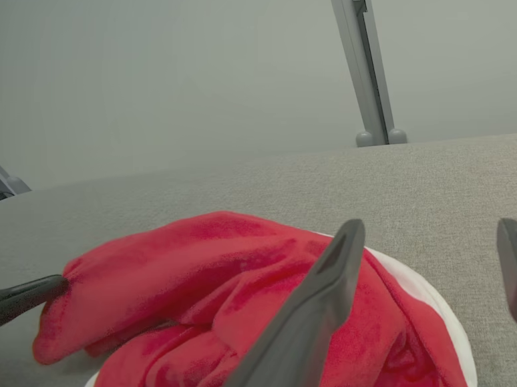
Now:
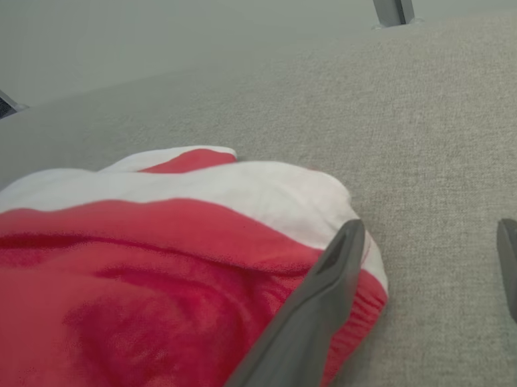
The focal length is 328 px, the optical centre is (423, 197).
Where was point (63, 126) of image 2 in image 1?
[98, 214]
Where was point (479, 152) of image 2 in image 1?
[438, 251]
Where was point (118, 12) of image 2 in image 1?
[135, 108]
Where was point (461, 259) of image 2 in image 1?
hidden
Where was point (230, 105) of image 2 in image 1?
[255, 208]
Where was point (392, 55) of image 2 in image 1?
[379, 175]
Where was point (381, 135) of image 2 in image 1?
[372, 237]
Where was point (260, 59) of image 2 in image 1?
[276, 169]
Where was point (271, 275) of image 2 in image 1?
hidden
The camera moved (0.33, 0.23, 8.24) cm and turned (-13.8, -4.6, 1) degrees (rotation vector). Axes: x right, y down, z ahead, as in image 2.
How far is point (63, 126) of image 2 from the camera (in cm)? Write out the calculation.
Same point in image 1: (98, 214)
Lens distortion: too large to triangulate
Estimated depth ≈ 28.4 cm
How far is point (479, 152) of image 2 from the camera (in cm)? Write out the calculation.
Same point in image 1: (438, 251)
Lens distortion: small
Without the rotation = (438, 251) rotated by (13.8, 4.6, -1) degrees = (465, 171)
Shift in y = 171 − 152 = 19 px
Pixels from centre = 171 − 197 = -26 px
Depth = (focal length × move down − pixels from centre × move ahead) ÷ shift = (328 × 0.23 − (-26) × 8.24) ÷ 19 = (75.44 − (-214.24)) ÷ 19 = 289.68 ÷ 19 = 15.2 cm
